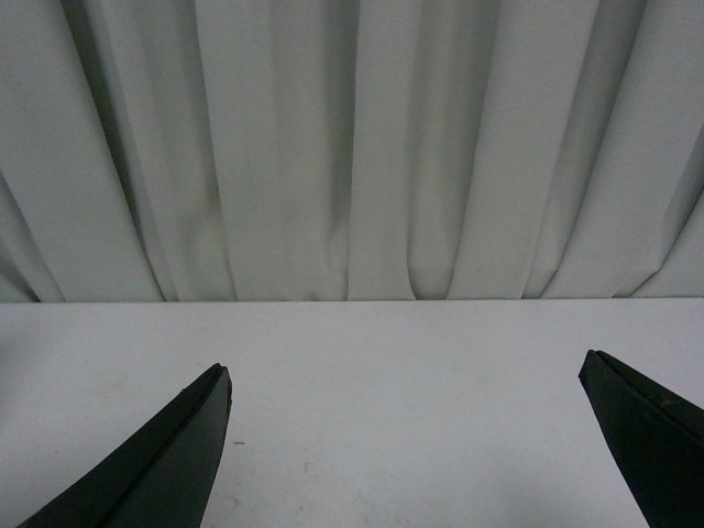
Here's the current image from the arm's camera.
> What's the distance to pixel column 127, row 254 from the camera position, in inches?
About 20.8 inches
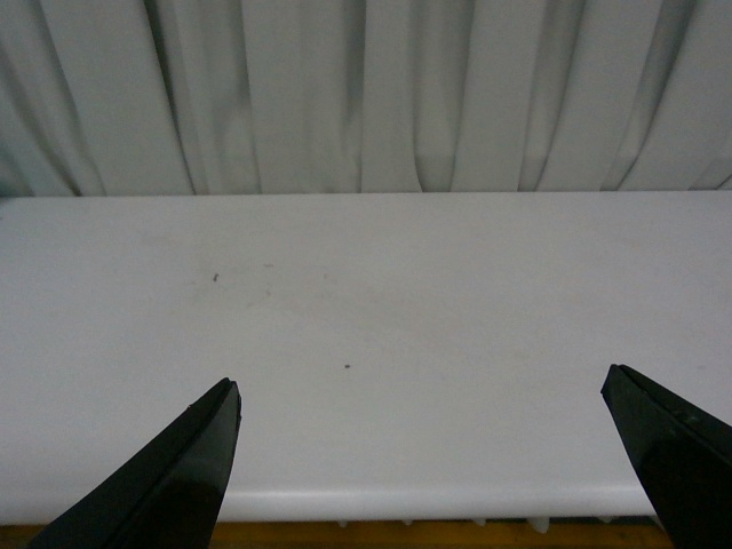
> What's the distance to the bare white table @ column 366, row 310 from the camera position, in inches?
About 18.9 inches
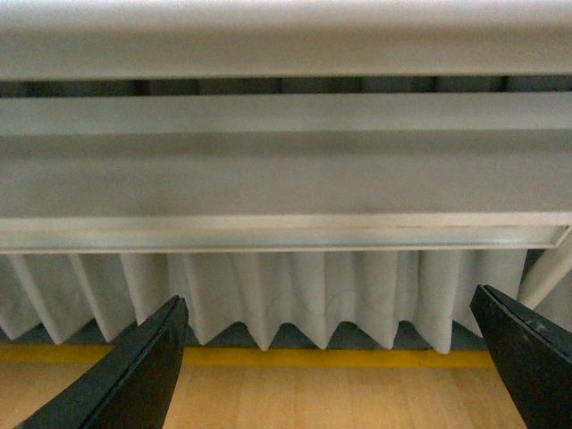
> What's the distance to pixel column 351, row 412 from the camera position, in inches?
About 28.2 inches
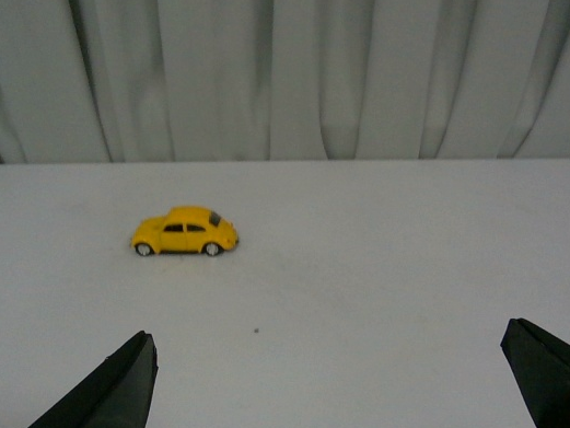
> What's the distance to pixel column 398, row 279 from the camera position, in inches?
About 19.5 inches
